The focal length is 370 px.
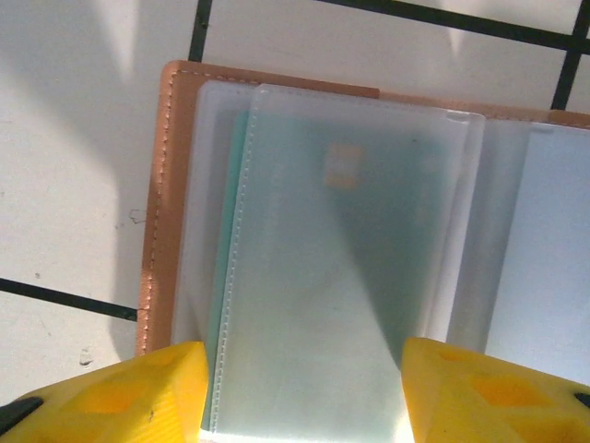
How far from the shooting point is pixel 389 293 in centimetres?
9.4

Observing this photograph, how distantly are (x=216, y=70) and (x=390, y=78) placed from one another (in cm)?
4.7

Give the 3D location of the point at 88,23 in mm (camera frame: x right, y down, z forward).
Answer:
(-58, -56, 101)

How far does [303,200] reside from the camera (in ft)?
0.296

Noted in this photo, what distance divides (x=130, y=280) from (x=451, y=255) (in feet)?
0.303

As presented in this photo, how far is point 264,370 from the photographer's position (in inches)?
3.75

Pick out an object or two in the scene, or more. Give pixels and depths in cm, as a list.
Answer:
- card holder (155, 204): 10.2 cm
- frosted sleeve (341, 278): 9.3 cm

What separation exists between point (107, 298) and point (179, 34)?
0.079m

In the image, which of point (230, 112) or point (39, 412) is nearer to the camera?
point (39, 412)

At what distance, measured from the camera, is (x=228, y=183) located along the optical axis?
93 millimetres

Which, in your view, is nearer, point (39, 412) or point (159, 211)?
point (39, 412)

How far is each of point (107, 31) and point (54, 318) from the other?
8.6 centimetres

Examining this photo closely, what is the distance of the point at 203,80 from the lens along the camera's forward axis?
3.83 inches

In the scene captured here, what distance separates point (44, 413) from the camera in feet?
0.198

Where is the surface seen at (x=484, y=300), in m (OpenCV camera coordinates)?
(0.052, 0.021, 0.099)

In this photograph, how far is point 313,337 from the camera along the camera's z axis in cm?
9.5

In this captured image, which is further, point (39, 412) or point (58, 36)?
point (58, 36)

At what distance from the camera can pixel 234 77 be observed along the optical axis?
0.099m
